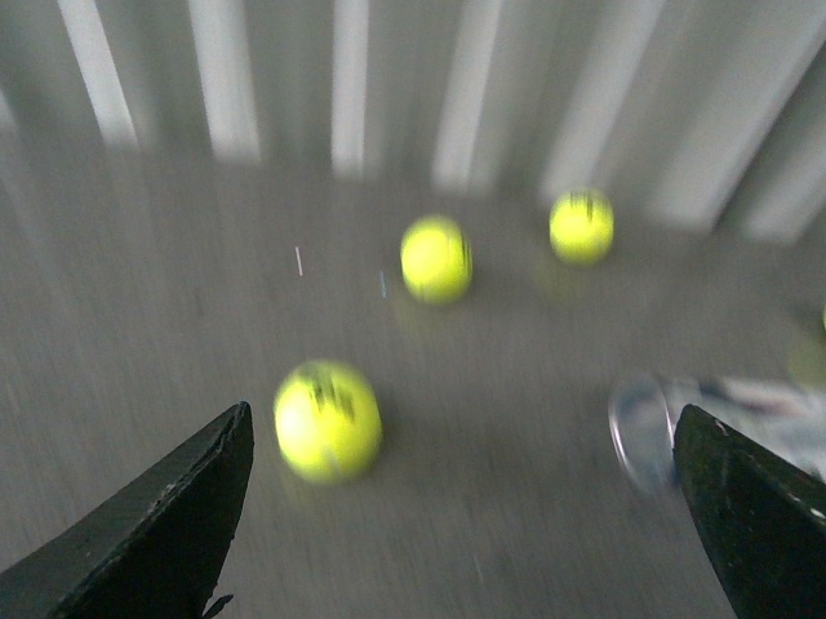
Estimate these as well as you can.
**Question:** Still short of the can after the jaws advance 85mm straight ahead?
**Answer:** yes

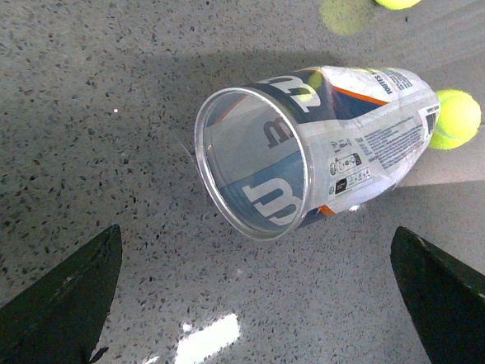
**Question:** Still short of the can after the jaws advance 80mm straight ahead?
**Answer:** no

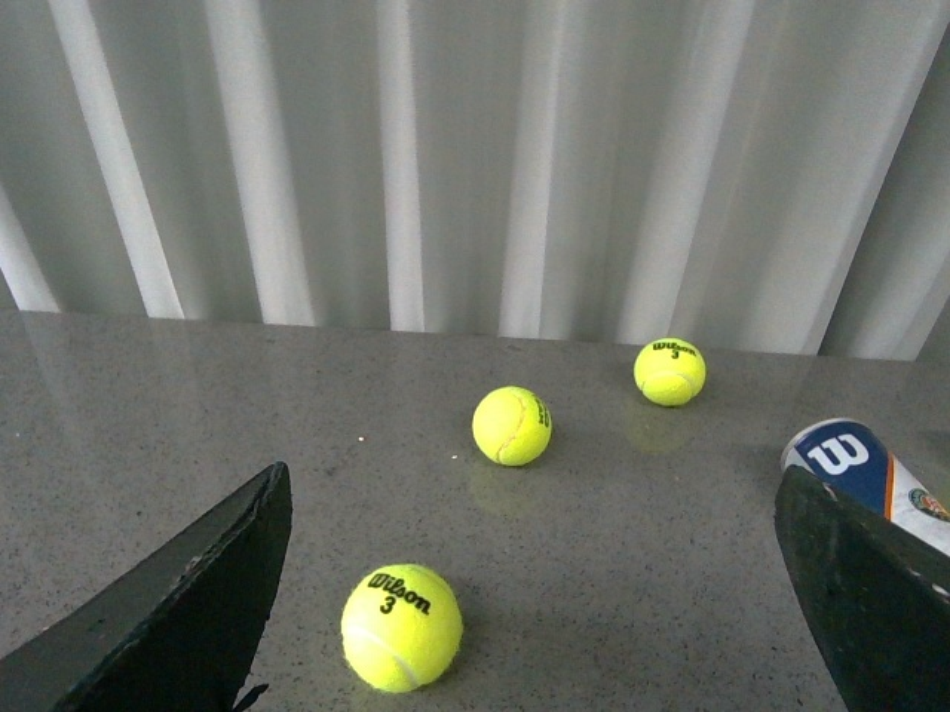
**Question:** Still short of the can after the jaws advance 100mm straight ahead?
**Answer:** yes

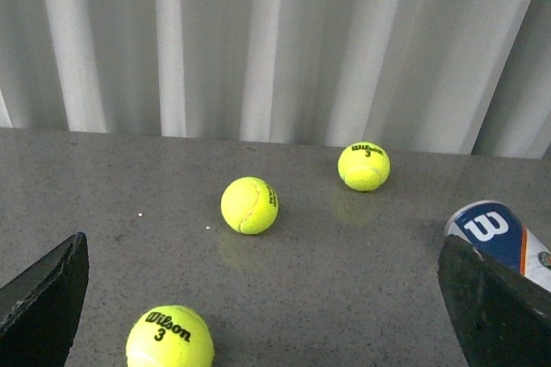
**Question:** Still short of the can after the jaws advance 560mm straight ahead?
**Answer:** no

